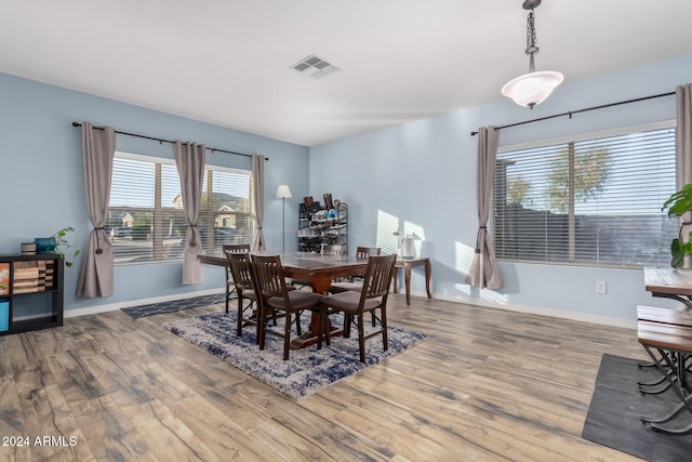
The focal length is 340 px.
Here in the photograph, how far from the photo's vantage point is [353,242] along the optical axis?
6.08 m

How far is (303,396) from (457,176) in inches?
145

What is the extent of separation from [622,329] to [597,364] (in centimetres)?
125

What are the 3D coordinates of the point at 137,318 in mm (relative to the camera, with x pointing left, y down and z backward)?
(2396, 1008, -3918)

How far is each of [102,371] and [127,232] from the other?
2582 millimetres

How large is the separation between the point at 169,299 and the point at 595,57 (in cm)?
579

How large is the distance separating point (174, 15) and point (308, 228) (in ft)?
13.6

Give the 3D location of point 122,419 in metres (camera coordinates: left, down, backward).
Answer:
(1.22, 1.03, -1.86)

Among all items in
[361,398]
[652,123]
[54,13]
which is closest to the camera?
[361,398]

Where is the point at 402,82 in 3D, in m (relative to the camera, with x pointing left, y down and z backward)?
(-0.64, -1.67, -3.84)

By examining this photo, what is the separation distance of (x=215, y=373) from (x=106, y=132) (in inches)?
138

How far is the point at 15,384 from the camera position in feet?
7.39

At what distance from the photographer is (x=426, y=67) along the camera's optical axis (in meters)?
3.47

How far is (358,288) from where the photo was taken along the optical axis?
3355mm

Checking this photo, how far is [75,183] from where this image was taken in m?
4.07

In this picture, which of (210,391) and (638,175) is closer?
(210,391)

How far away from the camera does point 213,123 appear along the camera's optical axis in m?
5.34

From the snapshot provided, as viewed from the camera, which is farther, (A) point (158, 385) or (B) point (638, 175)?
(B) point (638, 175)

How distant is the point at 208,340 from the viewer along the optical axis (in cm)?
311

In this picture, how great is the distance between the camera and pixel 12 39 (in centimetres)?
295

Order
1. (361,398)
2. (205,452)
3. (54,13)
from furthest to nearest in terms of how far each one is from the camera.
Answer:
(54,13)
(361,398)
(205,452)

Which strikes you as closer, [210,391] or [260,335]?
[210,391]

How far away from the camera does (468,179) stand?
464 cm
